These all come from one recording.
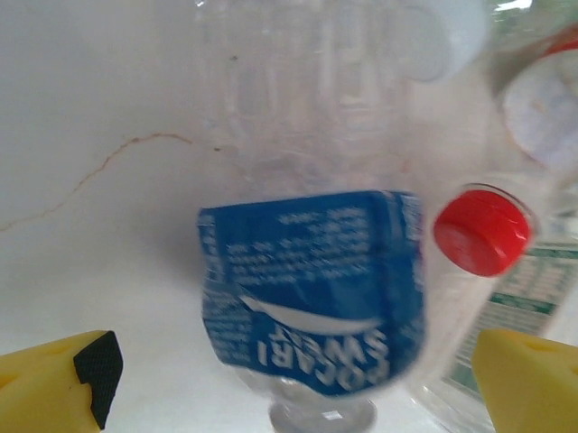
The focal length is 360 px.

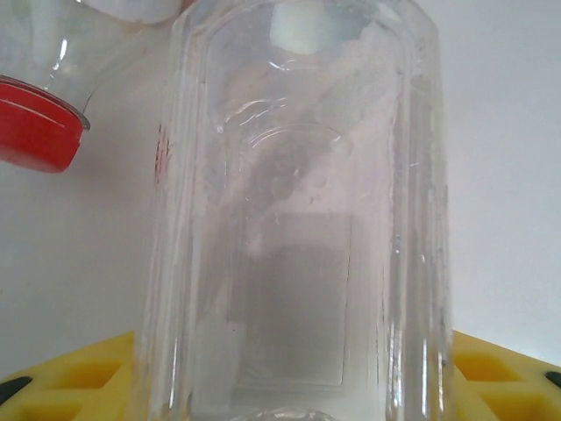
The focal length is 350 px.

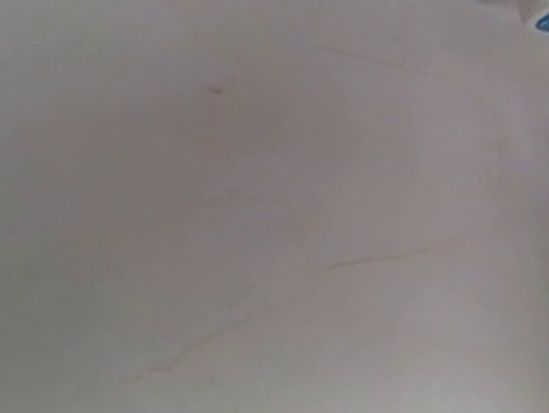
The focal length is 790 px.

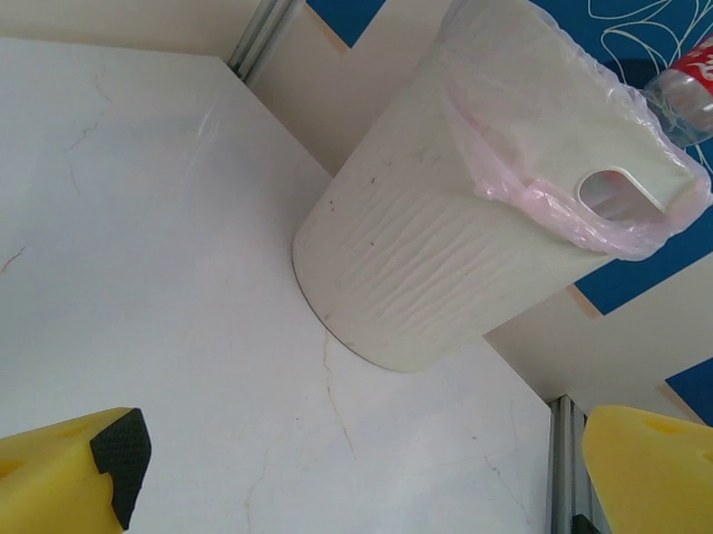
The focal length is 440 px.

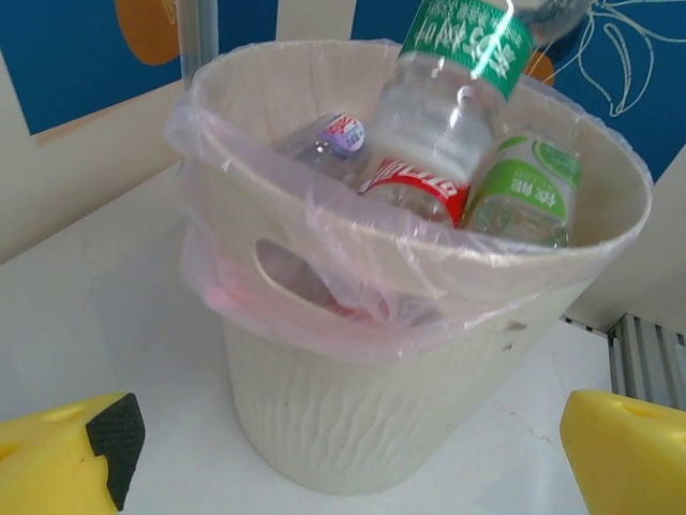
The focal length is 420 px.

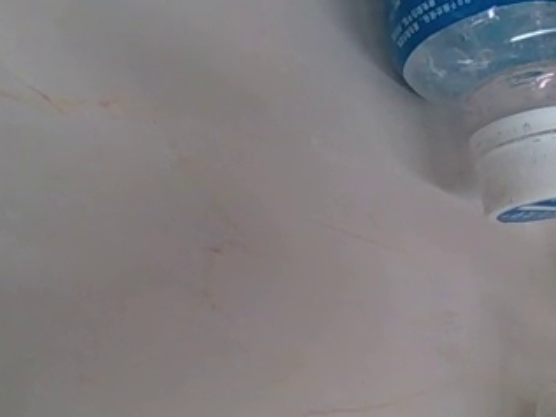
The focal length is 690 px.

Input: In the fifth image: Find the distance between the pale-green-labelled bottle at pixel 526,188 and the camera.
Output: 238 mm
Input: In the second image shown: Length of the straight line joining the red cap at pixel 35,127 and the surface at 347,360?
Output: 125 mm
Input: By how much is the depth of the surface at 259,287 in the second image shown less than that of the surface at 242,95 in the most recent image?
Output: 47 mm
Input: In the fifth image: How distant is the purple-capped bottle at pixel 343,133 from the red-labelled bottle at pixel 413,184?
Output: 73 mm
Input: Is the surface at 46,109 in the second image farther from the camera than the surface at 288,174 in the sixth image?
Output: nope
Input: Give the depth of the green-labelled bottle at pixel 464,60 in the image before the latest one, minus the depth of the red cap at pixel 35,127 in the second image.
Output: 124 mm
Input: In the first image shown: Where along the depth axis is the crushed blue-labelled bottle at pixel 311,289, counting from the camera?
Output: 81 mm
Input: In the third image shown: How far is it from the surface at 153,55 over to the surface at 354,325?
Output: 70 mm
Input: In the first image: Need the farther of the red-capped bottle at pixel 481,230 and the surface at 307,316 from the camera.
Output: the red-capped bottle at pixel 481,230
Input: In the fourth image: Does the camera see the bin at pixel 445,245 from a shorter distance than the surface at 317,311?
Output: yep
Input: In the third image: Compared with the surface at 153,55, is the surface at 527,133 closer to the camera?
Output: nope
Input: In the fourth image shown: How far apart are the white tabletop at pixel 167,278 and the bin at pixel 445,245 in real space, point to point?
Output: 221 mm
